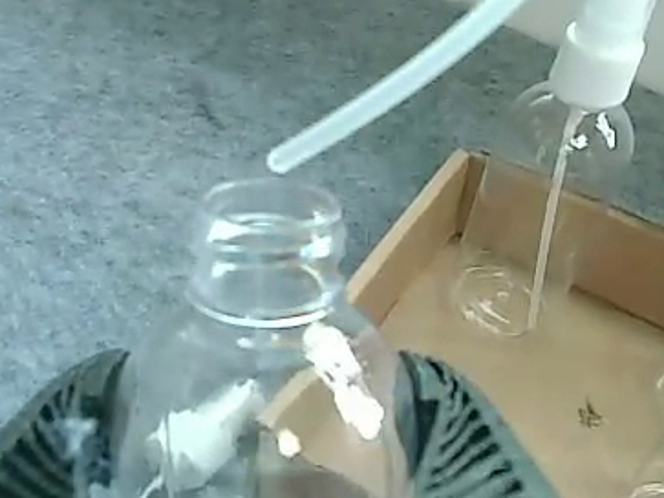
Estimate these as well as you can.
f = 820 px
What distance is the surface at x=578, y=48 from the camera at? Report lengths in inches. -> 9.2
Distance of the surface at x=652, y=379 from the lens? Report lengths in inches. -> 12.0
Quick check: how far is the surface at x=564, y=297 from the surface at x=324, y=476? Report lengths in inches. -> 8.4
